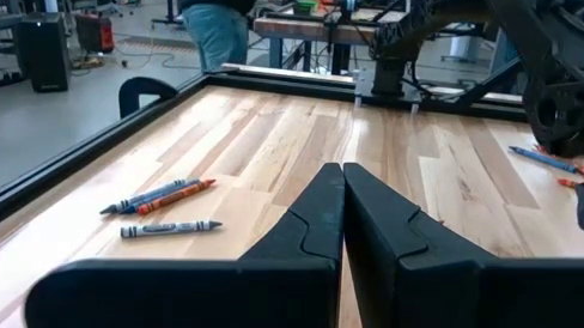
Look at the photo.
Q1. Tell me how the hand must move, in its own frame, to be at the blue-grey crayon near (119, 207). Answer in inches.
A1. 8.0 inches to the left / 6.5 inches down / 9.4 inches forward

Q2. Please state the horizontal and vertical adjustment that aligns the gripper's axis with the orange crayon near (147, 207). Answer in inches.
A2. 7.0 inches to the left / 6.6 inches down

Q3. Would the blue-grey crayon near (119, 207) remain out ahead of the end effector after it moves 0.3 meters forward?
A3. no

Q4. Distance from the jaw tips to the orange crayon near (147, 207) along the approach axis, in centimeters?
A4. 24.3 centimeters

